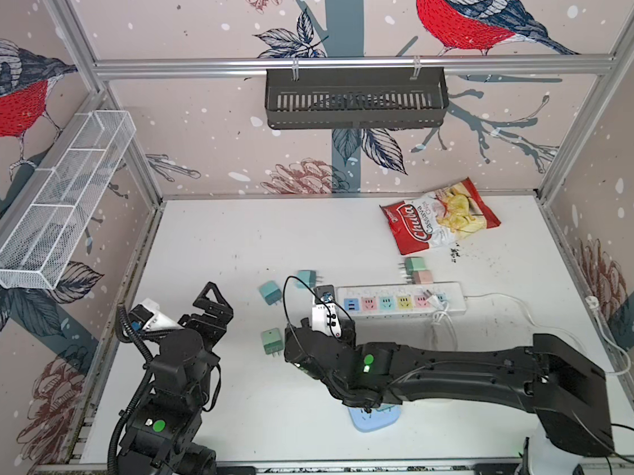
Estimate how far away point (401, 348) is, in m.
0.569
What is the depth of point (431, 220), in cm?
111.7
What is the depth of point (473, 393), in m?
0.484
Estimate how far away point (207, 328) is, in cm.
67.2
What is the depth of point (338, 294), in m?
0.985
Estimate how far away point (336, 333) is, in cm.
70.9
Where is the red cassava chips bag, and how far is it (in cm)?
(443, 216), 110.5 cm
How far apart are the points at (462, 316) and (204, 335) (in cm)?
60.0
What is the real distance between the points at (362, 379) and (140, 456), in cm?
30.1
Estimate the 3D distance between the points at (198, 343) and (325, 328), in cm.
22.2
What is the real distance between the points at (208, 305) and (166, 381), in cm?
14.7
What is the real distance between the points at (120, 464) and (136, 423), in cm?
5.0
